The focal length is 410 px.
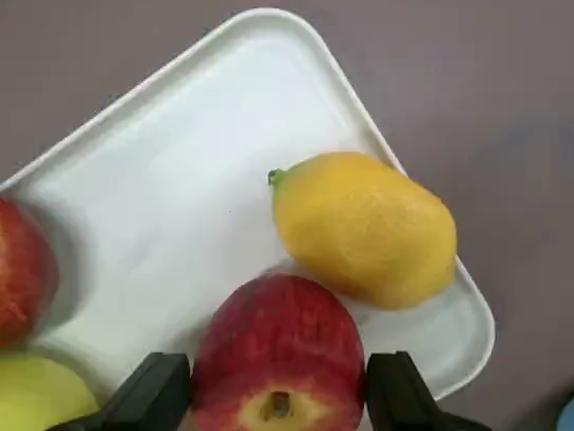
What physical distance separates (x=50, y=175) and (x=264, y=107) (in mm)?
119

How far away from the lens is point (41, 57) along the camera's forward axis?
0.732 ft

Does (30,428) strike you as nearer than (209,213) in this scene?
Yes

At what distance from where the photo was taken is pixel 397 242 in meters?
0.157

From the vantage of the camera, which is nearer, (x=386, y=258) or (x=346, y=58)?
(x=386, y=258)

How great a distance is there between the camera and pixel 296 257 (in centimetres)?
18.0

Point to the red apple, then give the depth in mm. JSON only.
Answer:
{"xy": [278, 369], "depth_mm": 123}

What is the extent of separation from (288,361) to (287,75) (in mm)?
147

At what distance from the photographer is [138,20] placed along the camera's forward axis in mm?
219

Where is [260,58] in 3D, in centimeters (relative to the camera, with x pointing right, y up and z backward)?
(-1.3, 8.0, -21.4)

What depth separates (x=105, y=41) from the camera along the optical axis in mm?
221

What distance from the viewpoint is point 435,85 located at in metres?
0.211

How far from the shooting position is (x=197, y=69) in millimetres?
215

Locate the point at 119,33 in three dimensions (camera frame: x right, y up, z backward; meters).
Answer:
(-0.086, 0.094, -0.220)

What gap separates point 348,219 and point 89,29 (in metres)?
0.171

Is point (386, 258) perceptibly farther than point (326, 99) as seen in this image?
No

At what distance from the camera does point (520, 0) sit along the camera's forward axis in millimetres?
206

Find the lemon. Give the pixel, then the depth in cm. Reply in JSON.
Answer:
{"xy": [364, 230], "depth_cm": 15.7}

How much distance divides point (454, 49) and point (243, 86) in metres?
0.110
